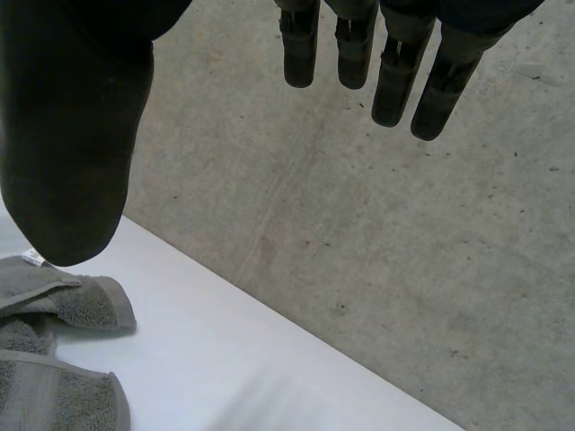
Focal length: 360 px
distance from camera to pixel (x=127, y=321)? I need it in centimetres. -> 44.9
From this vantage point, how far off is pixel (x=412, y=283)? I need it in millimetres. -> 615
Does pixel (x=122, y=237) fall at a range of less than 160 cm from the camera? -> yes
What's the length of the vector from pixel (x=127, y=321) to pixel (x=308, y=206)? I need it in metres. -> 0.366
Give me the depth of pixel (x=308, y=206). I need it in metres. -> 0.674
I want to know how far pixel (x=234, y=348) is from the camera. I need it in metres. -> 0.531
